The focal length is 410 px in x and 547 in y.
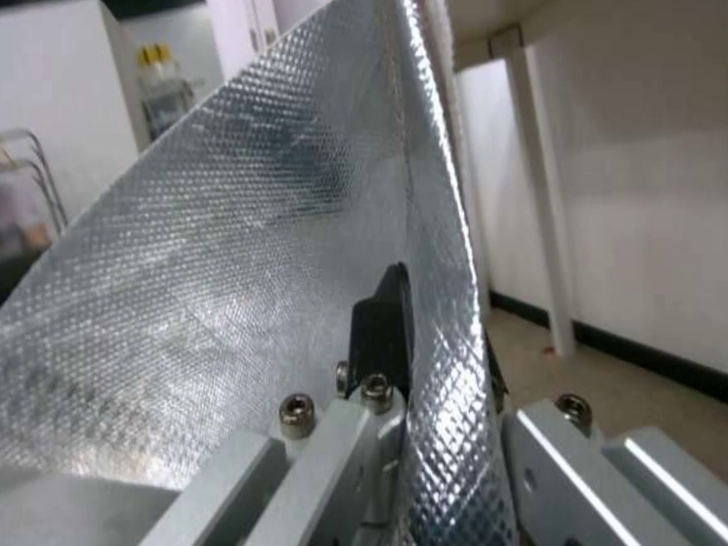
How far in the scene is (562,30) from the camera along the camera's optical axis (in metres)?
0.914

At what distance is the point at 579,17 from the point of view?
0.871 m

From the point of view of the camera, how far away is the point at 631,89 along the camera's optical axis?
2.615 ft

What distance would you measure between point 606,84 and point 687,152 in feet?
0.611

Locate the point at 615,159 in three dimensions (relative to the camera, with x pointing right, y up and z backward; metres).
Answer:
(0.554, 0.188, -0.871)

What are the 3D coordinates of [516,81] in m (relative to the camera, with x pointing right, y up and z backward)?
(0.403, 0.382, -1.058)

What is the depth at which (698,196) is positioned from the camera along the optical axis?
0.777 metres

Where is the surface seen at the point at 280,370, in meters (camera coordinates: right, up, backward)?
(-0.035, -0.031, -0.171)

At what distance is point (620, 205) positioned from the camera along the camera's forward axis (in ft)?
2.905

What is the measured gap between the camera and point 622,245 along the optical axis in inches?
35.66

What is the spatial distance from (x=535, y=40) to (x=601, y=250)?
423mm

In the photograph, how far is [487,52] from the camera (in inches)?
42.80

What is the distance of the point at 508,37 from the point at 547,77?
14.9 centimetres

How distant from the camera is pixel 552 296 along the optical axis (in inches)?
42.25

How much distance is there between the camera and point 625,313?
943 millimetres
